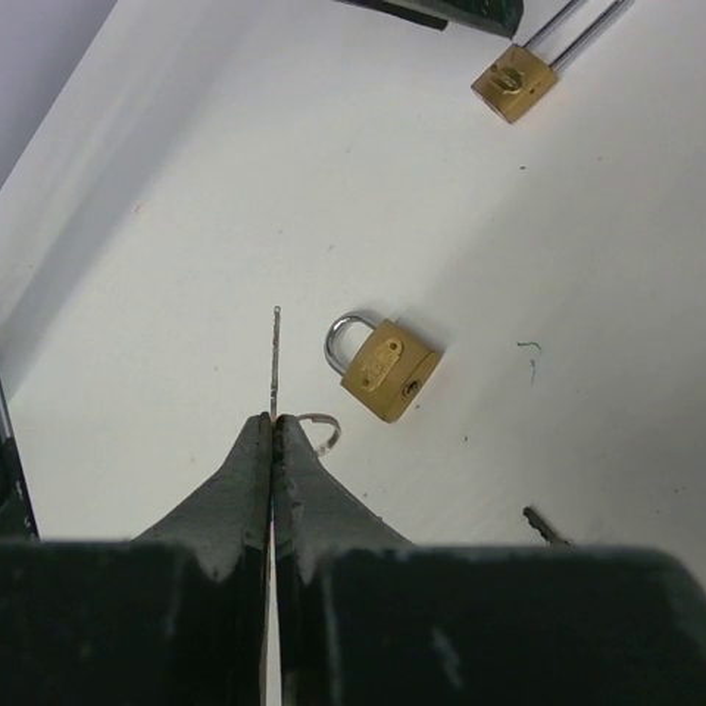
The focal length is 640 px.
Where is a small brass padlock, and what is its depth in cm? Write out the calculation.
Pixel: (389, 371)
Opposite edges: (351, 392), (398, 326)
Size in the image = √((398 − 351)² + (392 − 326)²) = 81 px
True size ≈ 3.6 cm
Depth = focal length × true size ÷ size in the image = 640 × 3.6 ÷ 81 = 28.4 cm
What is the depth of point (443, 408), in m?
0.27
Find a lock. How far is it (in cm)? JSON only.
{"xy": [518, 80], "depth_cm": 28.0}
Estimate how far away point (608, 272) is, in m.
0.24
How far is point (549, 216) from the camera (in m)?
0.26
